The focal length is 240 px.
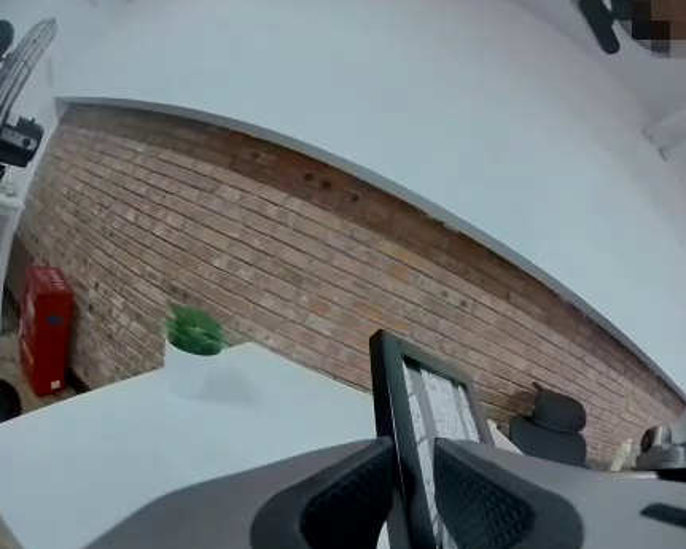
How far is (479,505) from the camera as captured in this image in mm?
51

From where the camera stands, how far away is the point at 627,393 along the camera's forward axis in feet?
2.051

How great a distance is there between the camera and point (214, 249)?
0.894 meters

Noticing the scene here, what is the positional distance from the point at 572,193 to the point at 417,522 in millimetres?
1147

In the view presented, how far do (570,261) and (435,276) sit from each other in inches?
21.14

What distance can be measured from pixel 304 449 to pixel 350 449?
1.271 feet

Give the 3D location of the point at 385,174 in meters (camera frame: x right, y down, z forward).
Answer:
(0.122, -0.315, 0.735)

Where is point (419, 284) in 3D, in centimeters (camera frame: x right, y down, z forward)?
(26.4, 2.9, 81.3)

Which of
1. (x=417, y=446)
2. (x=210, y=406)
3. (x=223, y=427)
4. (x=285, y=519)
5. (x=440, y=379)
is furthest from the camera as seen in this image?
(x=210, y=406)

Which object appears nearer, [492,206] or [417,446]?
[417,446]

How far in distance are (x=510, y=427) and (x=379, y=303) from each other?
61.6 centimetres

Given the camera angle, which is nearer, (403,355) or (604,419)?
(403,355)

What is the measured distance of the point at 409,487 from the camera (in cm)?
8.3

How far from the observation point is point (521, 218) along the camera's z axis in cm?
68.3

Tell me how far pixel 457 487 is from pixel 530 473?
0.035 metres

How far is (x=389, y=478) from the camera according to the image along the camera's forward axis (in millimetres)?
85

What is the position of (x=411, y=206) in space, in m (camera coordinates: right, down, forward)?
(0.237, -0.254, 0.850)

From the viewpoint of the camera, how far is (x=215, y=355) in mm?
425

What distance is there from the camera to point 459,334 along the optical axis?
0.777m

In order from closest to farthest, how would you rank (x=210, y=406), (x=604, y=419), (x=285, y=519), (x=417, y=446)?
(x=285, y=519) < (x=417, y=446) < (x=210, y=406) < (x=604, y=419)

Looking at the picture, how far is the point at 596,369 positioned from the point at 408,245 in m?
1.114

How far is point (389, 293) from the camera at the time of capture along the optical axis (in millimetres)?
818
